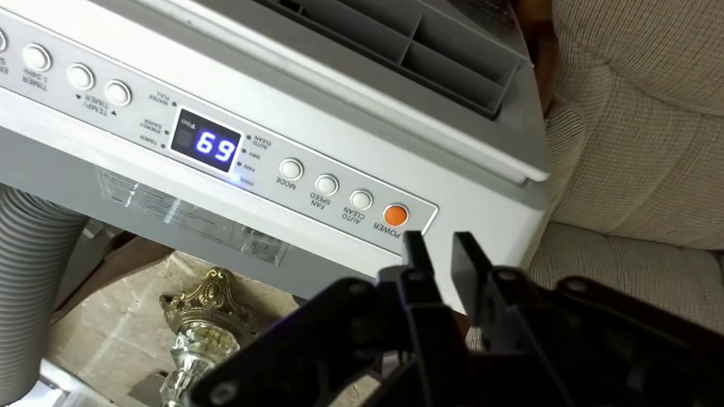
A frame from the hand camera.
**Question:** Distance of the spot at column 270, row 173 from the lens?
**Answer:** The depth of the spot at column 270, row 173 is 274 mm.

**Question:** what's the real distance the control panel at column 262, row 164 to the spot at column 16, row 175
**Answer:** The control panel at column 262, row 164 and the spot at column 16, row 175 are 236 mm apart.

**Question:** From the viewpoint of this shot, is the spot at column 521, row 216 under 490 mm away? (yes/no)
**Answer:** yes

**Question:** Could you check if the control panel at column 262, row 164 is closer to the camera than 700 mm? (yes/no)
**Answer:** yes

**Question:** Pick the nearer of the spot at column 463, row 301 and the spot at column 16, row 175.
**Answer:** Between the spot at column 463, row 301 and the spot at column 16, row 175, the one more in the foreground is the spot at column 463, row 301.

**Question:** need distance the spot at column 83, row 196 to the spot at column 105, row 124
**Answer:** The spot at column 105, row 124 lies at a distance from the spot at column 83, row 196 of about 123 mm.

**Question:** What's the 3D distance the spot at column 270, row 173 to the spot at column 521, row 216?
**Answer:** A straight line from the spot at column 270, row 173 to the spot at column 521, row 216 would be 173 mm long.

